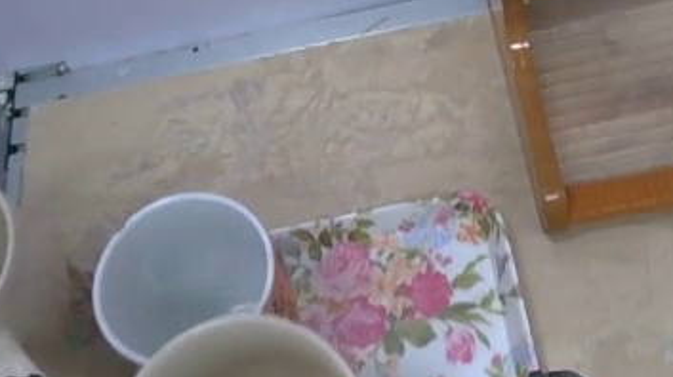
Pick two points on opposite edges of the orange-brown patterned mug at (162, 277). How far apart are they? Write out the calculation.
Real size ≈ 8.3 cm
Edge pixels: (92, 298), (273, 245)
Apparent size = √((273 - 92)² + (298 - 245)²) = 189 px
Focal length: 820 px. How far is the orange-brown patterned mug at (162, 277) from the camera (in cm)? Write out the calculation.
Depth = focal length · real size / apparent size = 820 · 8.3 / 189 = 36.0 cm
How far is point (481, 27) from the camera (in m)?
0.495
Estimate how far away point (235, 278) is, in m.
0.405
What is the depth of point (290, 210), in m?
0.474
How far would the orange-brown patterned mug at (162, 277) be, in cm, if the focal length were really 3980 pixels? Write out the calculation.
Depth = focal length · real size / apparent size = 3980 · 8.3 / 189 = 174.8 cm
